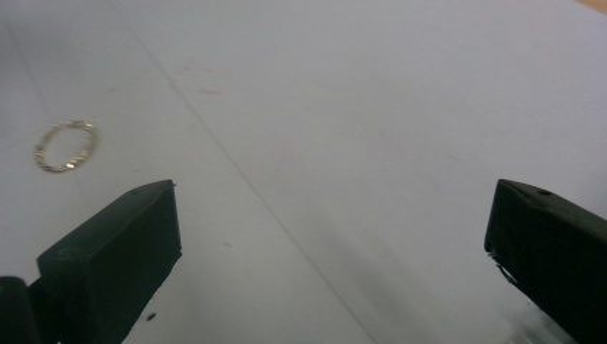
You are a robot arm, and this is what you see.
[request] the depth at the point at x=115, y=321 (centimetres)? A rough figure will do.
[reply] 6 cm
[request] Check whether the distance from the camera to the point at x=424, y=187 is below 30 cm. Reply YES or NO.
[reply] YES
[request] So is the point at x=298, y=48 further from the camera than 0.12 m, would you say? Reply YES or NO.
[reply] YES
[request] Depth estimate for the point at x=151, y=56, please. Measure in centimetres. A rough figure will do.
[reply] 27 cm
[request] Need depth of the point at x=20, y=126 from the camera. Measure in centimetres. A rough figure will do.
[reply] 24 cm
